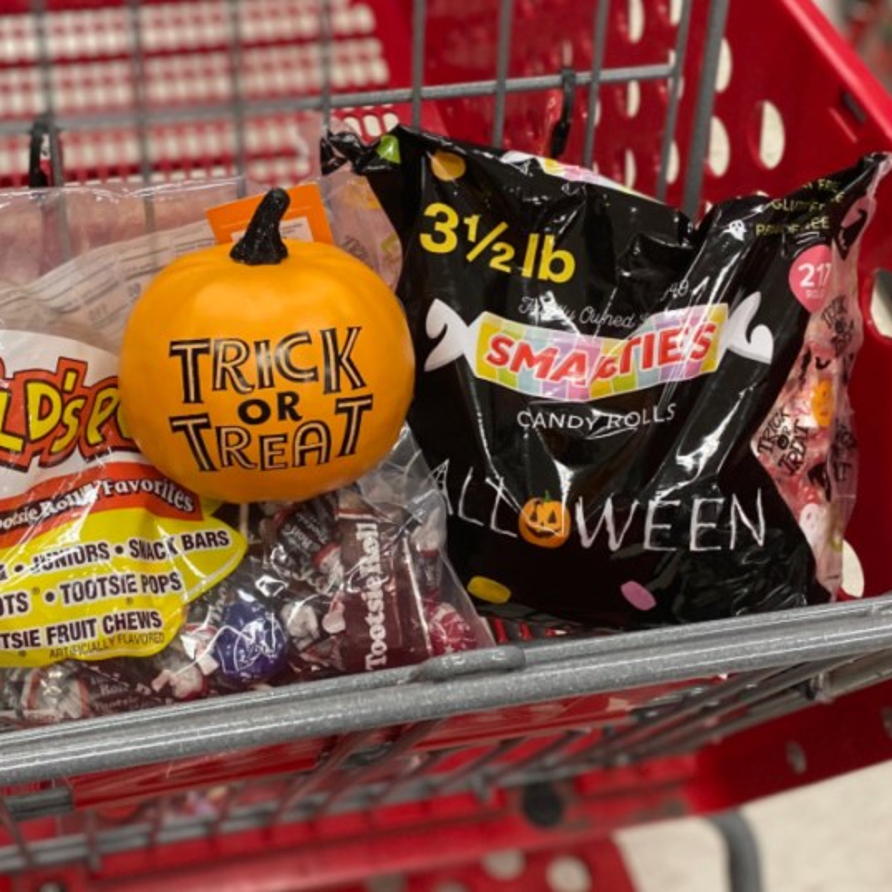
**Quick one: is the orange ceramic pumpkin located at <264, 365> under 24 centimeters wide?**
Yes

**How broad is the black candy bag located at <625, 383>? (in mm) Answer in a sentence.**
The black candy bag located at <625, 383> is roughly 248 millimeters across.

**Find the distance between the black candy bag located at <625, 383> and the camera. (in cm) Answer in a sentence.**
Along the camera's viewing axis, the black candy bag located at <625, 383> is 88.5 centimeters out.

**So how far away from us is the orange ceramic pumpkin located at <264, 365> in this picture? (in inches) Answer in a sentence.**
From the viewpoint of this photo, the orange ceramic pumpkin located at <264, 365> is 31.1 inches away.

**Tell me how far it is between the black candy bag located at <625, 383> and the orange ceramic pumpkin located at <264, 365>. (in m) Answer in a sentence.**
The distance from the black candy bag located at <625, 383> to the orange ceramic pumpkin located at <264, 365> is 0.180 meters.

